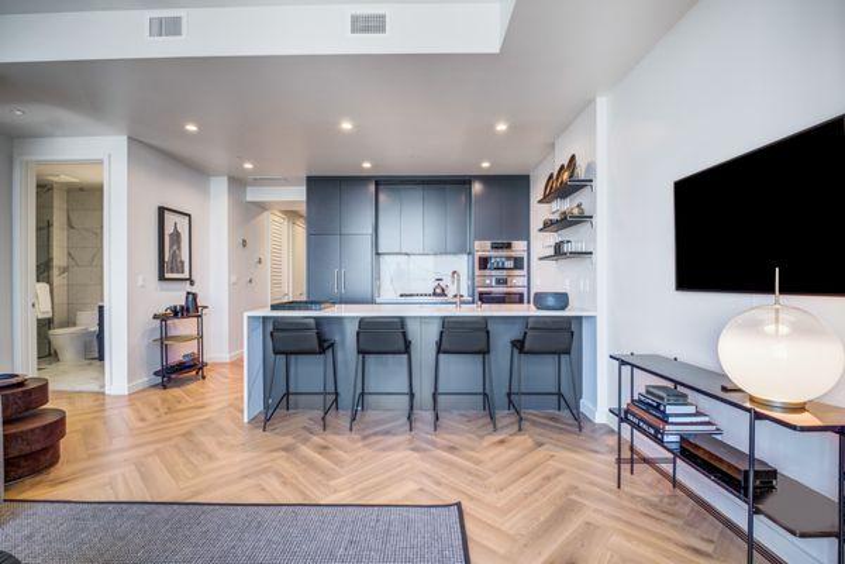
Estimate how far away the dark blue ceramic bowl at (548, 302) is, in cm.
329.5
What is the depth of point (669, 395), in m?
1.924
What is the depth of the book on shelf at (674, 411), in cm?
185.4
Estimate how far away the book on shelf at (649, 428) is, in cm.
187.5
